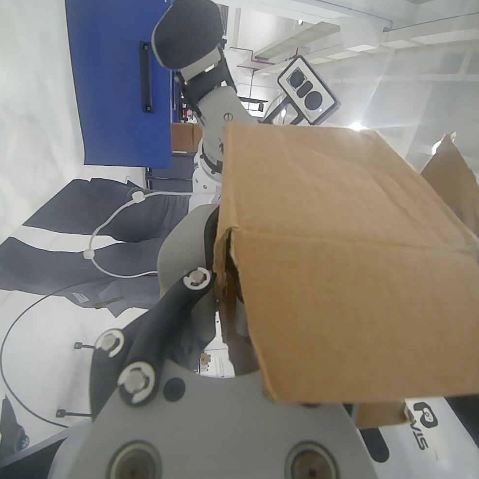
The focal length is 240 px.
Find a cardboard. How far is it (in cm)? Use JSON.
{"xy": [366, 292], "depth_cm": 6.8}
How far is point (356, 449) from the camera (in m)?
0.05
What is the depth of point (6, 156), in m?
0.27
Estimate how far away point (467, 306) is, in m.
0.07
